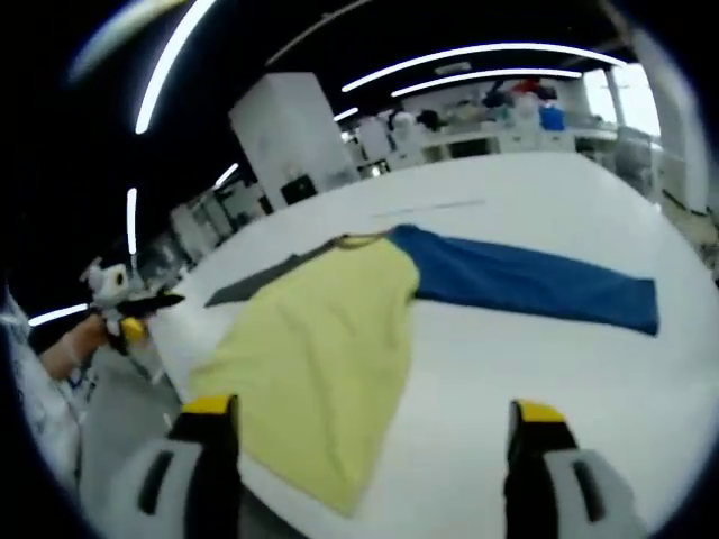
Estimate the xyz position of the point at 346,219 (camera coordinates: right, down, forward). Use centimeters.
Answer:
(-6.8, -20.1, 65.6)

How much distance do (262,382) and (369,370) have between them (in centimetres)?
14.1

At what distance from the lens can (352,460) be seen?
0.15m

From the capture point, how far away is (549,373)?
0.14 m

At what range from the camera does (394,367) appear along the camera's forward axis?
0.20 m

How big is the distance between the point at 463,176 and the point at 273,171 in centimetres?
293.9

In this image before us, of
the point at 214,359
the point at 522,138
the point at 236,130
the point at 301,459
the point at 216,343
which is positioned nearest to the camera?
the point at 301,459

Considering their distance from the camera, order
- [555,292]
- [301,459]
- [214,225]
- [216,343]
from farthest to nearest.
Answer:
[214,225]
[216,343]
[555,292]
[301,459]

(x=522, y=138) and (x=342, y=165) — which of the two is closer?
(x=522, y=138)

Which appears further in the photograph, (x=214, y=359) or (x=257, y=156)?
(x=257, y=156)

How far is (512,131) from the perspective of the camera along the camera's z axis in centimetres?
152.9

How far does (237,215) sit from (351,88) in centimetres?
420.7

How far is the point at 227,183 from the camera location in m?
4.97

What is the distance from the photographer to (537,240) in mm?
270

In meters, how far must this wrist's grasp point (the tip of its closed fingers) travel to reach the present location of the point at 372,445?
0.07

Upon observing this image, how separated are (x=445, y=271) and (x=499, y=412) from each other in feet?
0.62

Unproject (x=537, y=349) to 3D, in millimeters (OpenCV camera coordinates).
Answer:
(143, 52, 160)

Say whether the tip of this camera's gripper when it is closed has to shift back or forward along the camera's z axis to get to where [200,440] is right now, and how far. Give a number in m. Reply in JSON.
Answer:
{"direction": "back", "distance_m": 0.074}

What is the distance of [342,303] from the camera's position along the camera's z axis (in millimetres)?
317

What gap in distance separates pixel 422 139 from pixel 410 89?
4364 millimetres

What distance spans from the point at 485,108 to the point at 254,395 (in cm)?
671.3

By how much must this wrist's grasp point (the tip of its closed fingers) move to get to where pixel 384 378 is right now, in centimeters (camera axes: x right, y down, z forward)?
(0.2, 2.5, 7.2)

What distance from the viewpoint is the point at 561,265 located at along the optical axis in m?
0.21

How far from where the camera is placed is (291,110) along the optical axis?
7.303ft

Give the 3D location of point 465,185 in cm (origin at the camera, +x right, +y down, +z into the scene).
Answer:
(25.9, -28.1, 55.9)

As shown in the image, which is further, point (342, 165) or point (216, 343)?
point (342, 165)

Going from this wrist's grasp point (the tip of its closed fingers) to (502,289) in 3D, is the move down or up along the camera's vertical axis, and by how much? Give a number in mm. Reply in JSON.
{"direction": "up", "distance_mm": 55}
